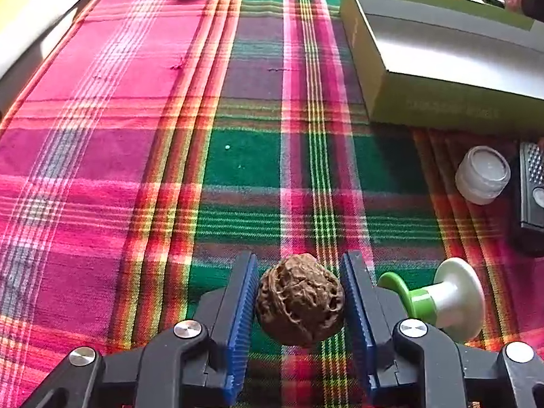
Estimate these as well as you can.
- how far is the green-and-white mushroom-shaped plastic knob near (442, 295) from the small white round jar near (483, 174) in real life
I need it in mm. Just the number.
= 76
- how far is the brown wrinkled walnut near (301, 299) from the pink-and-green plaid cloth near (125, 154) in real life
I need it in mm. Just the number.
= 124
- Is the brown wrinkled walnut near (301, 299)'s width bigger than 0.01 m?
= yep
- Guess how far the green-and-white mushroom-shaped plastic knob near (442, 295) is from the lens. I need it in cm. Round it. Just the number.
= 11
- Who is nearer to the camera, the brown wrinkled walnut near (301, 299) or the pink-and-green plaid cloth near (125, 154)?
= brown wrinkled walnut
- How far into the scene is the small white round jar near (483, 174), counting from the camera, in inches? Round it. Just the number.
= 6
